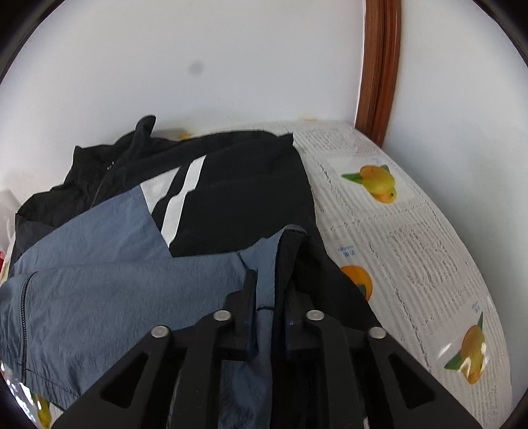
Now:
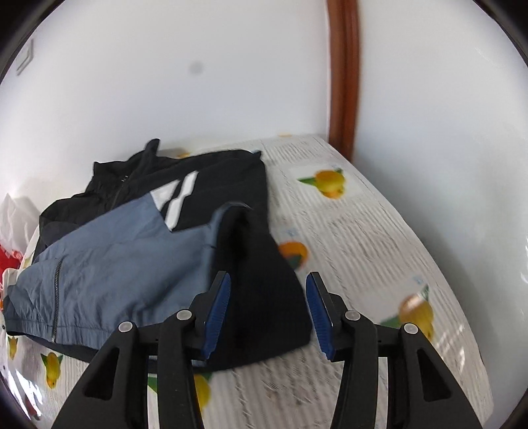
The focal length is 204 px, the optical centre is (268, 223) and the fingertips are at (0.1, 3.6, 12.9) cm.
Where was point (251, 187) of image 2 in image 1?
[284, 184]
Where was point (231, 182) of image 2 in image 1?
[254, 173]
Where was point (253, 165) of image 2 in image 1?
[283, 152]
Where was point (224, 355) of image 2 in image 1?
out of view
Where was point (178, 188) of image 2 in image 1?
[177, 180]
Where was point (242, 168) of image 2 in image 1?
[268, 156]
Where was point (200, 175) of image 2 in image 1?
[208, 163]
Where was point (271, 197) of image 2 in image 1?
[313, 198]
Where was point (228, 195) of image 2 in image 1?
[251, 193]
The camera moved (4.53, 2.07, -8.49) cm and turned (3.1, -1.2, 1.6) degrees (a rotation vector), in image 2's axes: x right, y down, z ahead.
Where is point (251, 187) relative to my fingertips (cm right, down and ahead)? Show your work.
In image 1: (284, 184)
Lens distortion: small
With the camera's turn undone = (284, 184) rotated by (-3.1, 1.2, -1.6) degrees = (287, 195)
Parallax in x = 287 - 251 = 36 px
Pixels from centre = 287 - 268 = 19 px
Depth = (focal length * move right - pixels from centre * move ahead) / parallax = (204 * 4.53 - 19 * (-8.49)) / 36 = (924.12 - (-161.31)) / 36 = 1085.43 / 36 = 30.2 cm
Right of the camera = (x - centre x) * depth / focal length = (251 - 268) * 30.2 / 204 = -2.5 cm
Down from the camera = (y - centre y) * depth / focal length = (187 - 223) * 30.2 / 204 = -5.3 cm
Offset = (right, down, depth) - fingertips = (-2.5, -5.3, 30.2) - (0.1, 3.6, 12.9) = (-2.6, -8.9, 17.3) cm
Is that point where the fingertips would close? no
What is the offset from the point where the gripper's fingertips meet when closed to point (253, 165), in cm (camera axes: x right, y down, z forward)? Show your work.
In image 1: (283, 152)
Lens distortion: small
With the camera's turn undone = (283, 152) rotated by (-3.1, 1.2, -1.6) degrees = (285, 164)
Parallax in x = 285 - 253 = 32 px
Pixels from centre = 285 - 268 = 17 px
Depth = (focal length * move right - pixels from centre * move ahead) / parallax = (204 * 4.53 - 17 * (-8.49)) / 32 = (924.12 - (-144.33)) / 32 = 1068.45 / 32 = 33.4 cm
Right of the camera ~ -2.6 cm
Down from the camera ~ -9.8 cm
Offset = (right, down, depth) - fingertips = (-2.6, -9.8, 33.4) - (0.1, 3.6, 12.9) = (-2.7, -13.4, 20.5) cm
Is that point where the fingertips would close? no
